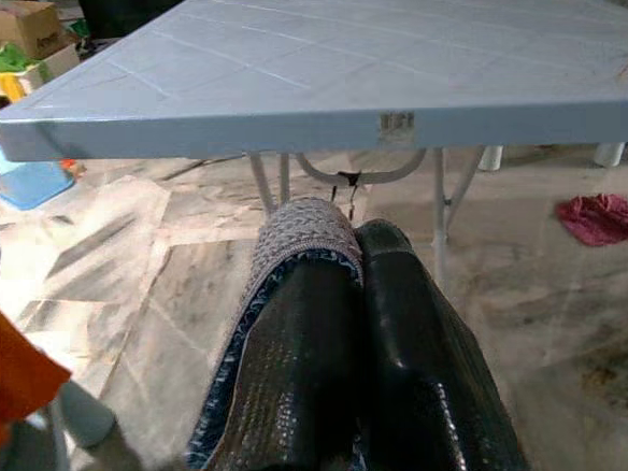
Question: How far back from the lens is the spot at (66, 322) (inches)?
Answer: It's 46.0in away.

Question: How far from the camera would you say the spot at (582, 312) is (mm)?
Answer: 1059mm from the camera.

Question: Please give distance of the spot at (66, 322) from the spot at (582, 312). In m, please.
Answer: 1.316m or so.

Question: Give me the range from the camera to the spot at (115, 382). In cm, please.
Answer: That's 101.2cm.

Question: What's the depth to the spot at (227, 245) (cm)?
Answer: Depth: 135.8cm.

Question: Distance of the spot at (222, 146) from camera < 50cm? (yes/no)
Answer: yes

